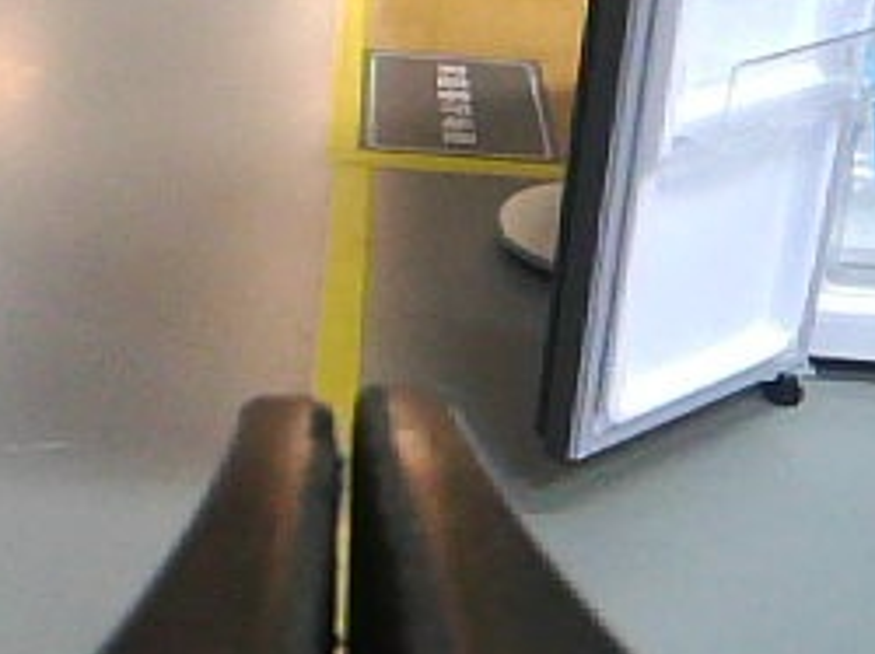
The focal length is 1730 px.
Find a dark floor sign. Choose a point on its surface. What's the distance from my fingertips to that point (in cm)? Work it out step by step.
Where the fingertips would meet: pixel (342, 537), depth ≈ 12.0 cm
Dark floor sign: pixel (432, 106), depth ≈ 268.4 cm
Ahead = object depth - fingertip depth = 268.4 - 12.0 = 256.4 cm
Right of the fingertips ≈ 14.5 cm
Down from the fingertips ≈ -2.9 cm
Straight-line distance = sqrt(ahead^2 + right^2 + down^2) = sqrt(256.4^2 + 14.5^2 + (-2.9)^2) = 256.8 cm
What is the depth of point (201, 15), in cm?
304.4
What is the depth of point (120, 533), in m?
1.632
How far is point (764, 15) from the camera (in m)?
1.644
